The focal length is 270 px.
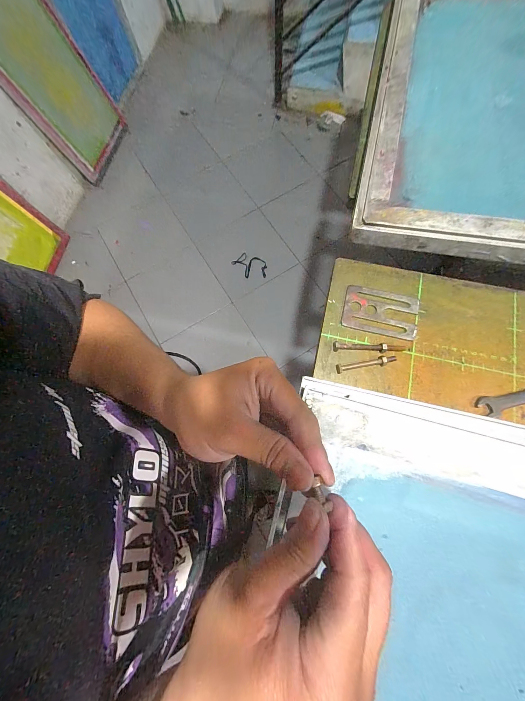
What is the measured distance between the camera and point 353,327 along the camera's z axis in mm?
295

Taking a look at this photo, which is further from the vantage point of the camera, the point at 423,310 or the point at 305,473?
the point at 423,310

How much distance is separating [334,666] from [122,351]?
214mm

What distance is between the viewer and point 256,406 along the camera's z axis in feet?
0.532

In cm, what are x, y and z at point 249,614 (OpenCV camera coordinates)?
(-0.6, 11.2, 11.4)

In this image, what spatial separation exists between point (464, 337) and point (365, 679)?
0.295 meters

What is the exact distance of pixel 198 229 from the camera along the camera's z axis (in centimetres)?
155.8

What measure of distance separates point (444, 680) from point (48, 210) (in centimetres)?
205.4

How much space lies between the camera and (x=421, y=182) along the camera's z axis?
1.113 ft

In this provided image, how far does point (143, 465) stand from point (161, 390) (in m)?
0.069

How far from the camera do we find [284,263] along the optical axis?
1448 mm

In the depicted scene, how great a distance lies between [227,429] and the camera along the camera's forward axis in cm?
14.3

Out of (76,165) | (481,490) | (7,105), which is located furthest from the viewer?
(76,165)

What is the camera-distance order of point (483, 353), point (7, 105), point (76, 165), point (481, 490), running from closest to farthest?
point (481, 490) < point (483, 353) < point (7, 105) < point (76, 165)

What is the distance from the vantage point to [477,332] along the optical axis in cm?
29.0

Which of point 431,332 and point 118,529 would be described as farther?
point 431,332

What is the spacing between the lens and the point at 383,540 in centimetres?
21.3

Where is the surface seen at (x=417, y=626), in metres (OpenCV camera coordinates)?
(0.116, 0.205, 0.199)

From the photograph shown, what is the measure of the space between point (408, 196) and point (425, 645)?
43.3 cm

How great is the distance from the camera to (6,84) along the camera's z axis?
1045 millimetres

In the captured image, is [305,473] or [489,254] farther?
[489,254]

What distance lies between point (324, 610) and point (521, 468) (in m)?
0.186

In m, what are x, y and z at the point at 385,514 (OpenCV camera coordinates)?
(0.100, 0.134, 0.219)
